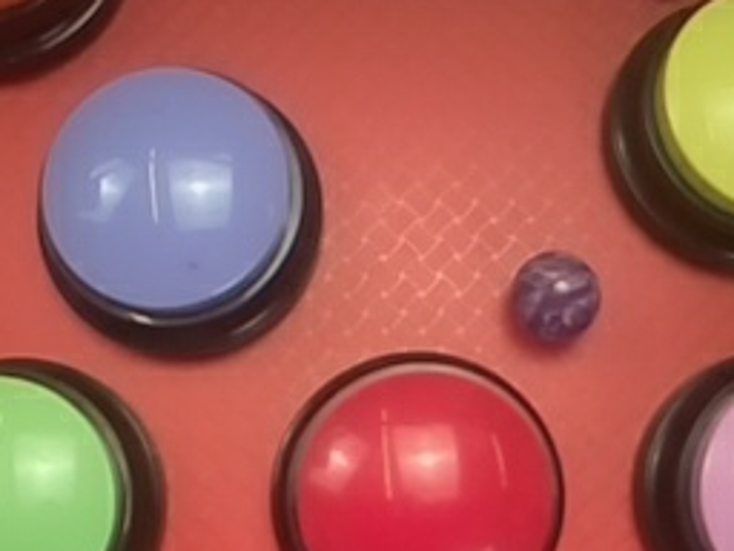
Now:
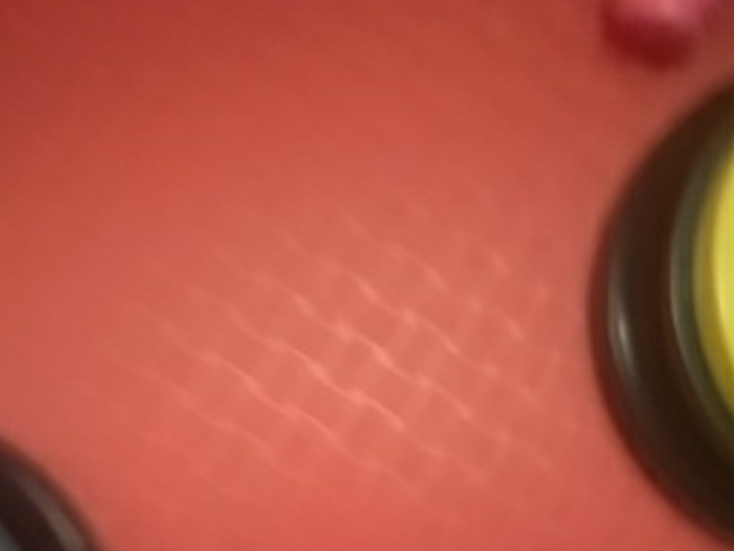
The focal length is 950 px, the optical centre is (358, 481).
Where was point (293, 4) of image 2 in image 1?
out of view
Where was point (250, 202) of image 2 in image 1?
[432, 24]
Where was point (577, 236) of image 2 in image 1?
[603, 74]
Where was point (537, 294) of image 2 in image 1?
[577, 99]
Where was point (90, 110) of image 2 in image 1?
out of view
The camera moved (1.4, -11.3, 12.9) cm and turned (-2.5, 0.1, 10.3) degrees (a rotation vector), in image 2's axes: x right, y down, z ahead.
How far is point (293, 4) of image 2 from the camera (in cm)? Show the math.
Match in image 1: out of view, so can't triangulate
Estimated depth ≈ 16.5 cm
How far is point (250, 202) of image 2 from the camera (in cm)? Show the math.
Match in image 1: (432, 24)
Lens distortion: too large to triangulate
Estimated depth ≈ 16.4 cm
